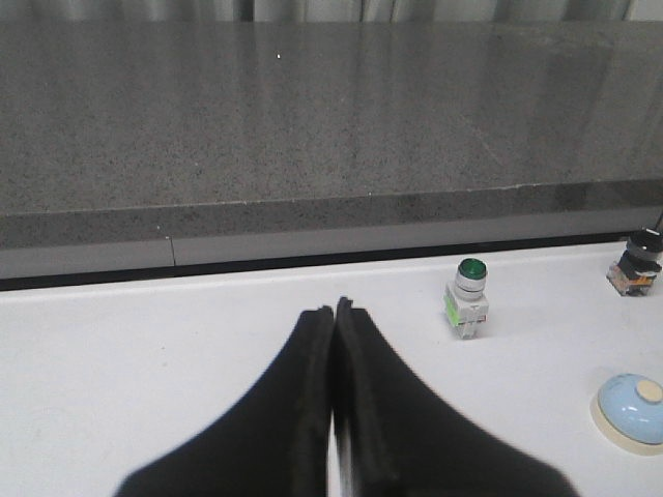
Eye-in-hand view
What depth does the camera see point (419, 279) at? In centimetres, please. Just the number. 56.6
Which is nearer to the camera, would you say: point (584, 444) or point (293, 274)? point (584, 444)
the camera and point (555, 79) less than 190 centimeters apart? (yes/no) Yes
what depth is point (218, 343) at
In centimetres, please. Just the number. 48.6
